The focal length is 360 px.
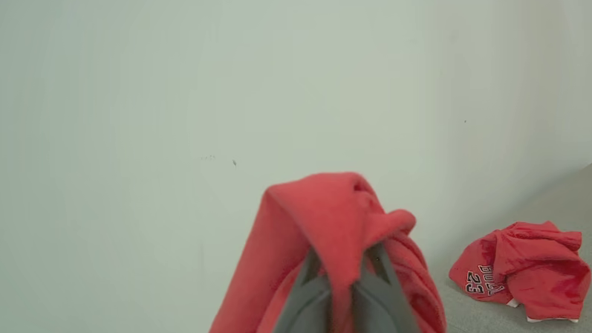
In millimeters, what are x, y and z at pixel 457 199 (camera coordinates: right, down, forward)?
(389, 76, 825)

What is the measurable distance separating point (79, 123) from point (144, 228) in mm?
151

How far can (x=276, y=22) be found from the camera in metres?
0.583

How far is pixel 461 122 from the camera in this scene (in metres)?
0.809

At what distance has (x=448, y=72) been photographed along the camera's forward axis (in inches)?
30.53

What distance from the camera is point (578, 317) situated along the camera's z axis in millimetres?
387

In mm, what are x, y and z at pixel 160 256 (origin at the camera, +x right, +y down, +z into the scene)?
(-191, 128, 523)

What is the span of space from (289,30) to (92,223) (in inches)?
15.51

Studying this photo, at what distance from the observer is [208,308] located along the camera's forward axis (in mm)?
556

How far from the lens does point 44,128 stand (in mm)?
457

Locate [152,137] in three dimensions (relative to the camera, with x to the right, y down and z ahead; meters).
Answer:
(-0.189, -0.037, 0.514)

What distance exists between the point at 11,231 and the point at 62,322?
13.1 centimetres

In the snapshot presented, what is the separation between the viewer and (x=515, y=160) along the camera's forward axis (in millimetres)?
931

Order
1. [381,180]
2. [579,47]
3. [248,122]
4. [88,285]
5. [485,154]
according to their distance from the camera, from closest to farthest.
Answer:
[88,285] → [248,122] → [381,180] → [485,154] → [579,47]

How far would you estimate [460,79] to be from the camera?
2.610 ft

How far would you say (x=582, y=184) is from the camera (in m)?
0.780

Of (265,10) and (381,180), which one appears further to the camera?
(381,180)

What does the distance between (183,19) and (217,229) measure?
0.292 meters

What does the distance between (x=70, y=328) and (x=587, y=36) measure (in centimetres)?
150.3

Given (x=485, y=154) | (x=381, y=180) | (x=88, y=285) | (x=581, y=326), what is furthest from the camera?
(x=485, y=154)

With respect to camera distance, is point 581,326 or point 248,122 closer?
point 581,326

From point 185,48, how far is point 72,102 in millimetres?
154
